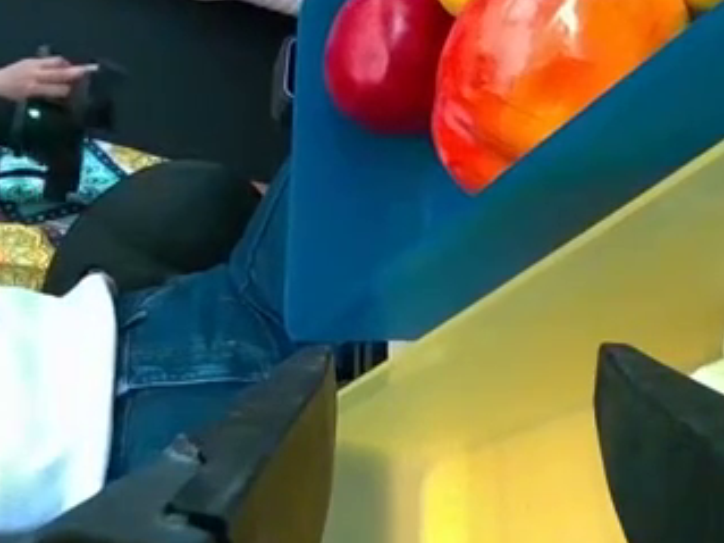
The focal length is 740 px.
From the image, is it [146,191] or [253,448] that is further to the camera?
[146,191]

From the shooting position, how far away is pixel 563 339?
0.206 m

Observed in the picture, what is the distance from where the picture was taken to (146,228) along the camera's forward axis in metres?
0.802

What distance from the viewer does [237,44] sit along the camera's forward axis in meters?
2.104

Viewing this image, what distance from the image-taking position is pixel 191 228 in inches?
31.69

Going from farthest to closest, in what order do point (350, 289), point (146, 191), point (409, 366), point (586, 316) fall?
point (146, 191)
point (350, 289)
point (409, 366)
point (586, 316)

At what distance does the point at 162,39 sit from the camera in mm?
2010

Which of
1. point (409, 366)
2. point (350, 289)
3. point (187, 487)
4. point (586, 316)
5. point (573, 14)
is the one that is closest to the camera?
point (187, 487)

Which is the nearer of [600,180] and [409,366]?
[600,180]

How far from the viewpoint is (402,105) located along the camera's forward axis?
29.0cm

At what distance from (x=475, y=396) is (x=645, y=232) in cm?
10.5

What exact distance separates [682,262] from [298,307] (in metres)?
0.156

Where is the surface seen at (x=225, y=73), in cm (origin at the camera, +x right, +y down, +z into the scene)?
(-37.3, -54.8, 204.5)

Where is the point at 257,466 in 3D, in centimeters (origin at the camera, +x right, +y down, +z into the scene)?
(-0.9, 1.7, 6.7)

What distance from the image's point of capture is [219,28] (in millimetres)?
2100

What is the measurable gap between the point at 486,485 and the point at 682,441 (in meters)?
0.213

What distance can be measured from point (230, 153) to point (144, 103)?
24.9 centimetres

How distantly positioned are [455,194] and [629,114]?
15.8cm

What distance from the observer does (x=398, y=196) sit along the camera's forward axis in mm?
323

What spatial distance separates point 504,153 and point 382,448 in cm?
15.2

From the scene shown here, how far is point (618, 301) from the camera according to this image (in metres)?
0.186

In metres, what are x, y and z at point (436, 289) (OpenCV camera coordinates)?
(0.025, 0.006, 0.244)
